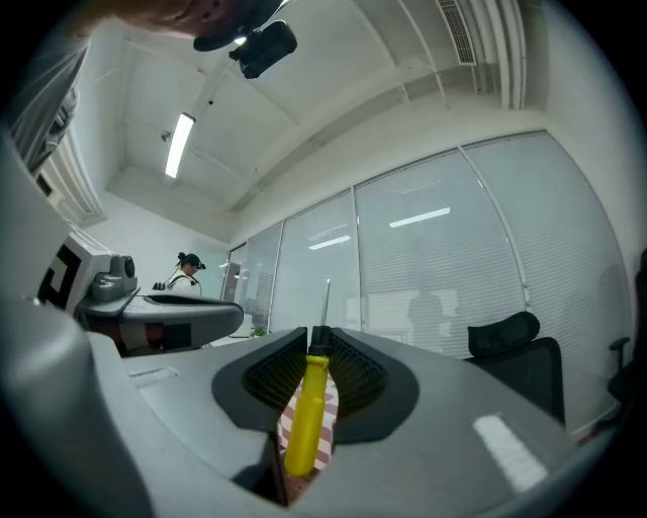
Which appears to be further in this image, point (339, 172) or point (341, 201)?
point (339, 172)

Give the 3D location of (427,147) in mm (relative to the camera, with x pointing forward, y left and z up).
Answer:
(1023, -911, 972)

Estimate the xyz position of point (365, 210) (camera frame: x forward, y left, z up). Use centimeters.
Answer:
(126.2, -35.8, 39.9)

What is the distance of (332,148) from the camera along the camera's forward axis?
187.1 centimetres

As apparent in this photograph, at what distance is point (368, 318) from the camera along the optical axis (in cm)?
98.2

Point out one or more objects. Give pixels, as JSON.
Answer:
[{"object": "screwdriver", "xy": [306, 415]}]

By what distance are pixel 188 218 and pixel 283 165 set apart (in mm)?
2297

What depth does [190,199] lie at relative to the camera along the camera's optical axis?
2.578 metres

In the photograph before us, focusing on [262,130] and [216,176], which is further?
[216,176]

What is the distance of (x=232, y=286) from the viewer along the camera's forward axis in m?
2.778

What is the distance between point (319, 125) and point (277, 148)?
714 millimetres

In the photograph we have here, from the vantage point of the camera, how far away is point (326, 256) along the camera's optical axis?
137.1cm

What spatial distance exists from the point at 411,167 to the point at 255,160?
91.98 inches

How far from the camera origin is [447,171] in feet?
2.922

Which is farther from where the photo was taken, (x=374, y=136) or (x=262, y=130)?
(x=262, y=130)

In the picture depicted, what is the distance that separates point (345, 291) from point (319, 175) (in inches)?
58.94

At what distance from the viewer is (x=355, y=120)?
1.635 m

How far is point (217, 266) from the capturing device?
2.895m
